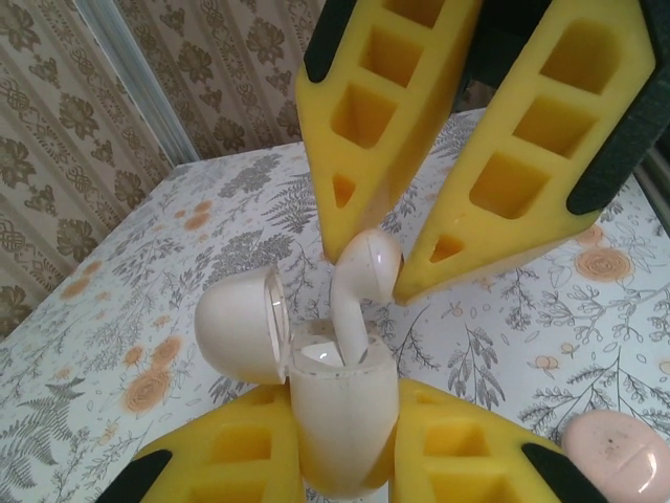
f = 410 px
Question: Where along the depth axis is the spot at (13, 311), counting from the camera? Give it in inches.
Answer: Approximately 20.7 in

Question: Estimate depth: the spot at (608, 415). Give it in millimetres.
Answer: Approximately 221 mm

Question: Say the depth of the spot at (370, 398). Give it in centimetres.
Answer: Approximately 6.7 cm

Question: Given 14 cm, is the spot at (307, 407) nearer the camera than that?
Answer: Yes

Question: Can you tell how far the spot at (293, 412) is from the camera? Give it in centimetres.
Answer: Approximately 7.2 cm

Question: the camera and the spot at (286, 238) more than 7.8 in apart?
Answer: Yes

